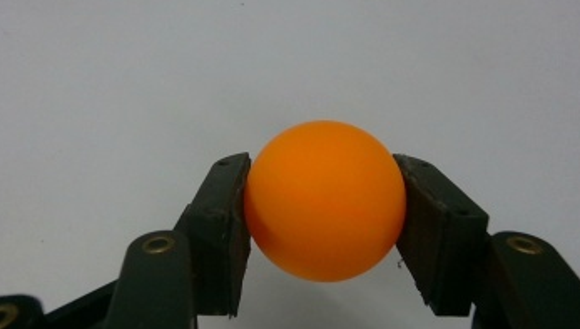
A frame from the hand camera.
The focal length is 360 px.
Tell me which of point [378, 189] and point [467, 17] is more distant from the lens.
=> Point [467, 17]
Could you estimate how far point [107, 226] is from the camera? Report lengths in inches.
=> 6.1 inches
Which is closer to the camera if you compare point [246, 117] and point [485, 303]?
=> Point [485, 303]
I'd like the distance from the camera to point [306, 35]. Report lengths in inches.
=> 8.1 inches
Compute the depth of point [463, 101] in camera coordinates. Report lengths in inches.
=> 7.4 inches
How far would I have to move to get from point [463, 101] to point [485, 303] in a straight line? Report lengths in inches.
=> 5.7 inches
